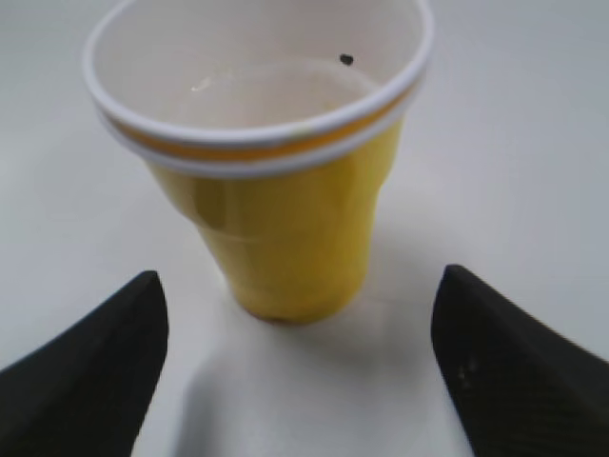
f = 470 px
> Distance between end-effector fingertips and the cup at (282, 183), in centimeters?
Around 4.8 cm to the cup at (282, 183).
